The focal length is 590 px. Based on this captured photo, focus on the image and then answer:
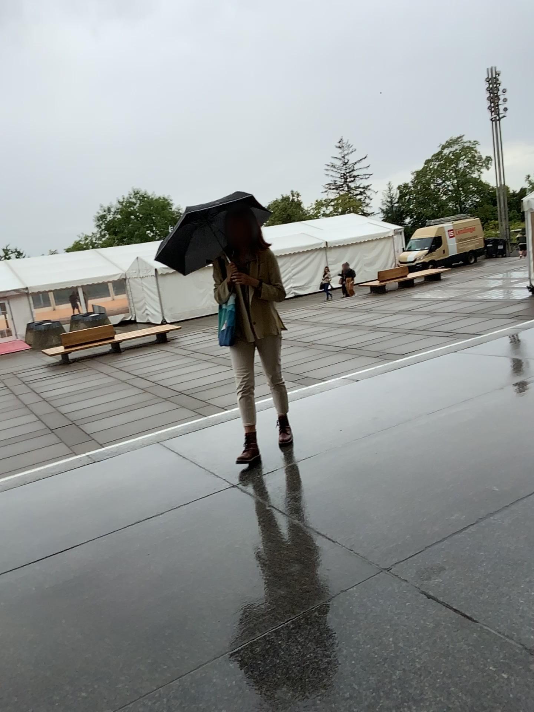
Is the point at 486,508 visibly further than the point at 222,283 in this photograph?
No

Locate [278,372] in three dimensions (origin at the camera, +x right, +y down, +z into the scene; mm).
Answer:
(71, 133, 4191)

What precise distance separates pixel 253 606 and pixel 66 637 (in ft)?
2.52

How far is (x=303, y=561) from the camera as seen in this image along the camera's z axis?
270 centimetres

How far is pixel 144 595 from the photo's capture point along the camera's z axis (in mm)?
2621

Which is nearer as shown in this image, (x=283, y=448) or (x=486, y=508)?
(x=486, y=508)

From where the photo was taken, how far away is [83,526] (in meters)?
3.46

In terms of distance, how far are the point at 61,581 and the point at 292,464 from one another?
4.51ft

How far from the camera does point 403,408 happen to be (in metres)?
4.75

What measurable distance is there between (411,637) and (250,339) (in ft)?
7.72

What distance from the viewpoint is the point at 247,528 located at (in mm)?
3125

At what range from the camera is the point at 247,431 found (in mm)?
3730

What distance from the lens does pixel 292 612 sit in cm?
234

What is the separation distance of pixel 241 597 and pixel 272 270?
228cm

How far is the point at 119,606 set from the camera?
2.57 meters

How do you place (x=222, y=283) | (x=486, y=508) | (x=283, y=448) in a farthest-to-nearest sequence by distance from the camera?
(x=222, y=283) > (x=283, y=448) > (x=486, y=508)

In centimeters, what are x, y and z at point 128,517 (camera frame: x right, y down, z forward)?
(-82, 96, 348)

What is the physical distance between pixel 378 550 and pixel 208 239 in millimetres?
2455

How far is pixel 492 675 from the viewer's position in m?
1.86

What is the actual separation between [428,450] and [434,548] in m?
1.23

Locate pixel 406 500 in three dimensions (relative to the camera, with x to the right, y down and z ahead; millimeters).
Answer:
(734, 780, 3145)

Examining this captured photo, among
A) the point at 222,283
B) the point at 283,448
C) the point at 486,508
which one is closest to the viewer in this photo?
the point at 486,508
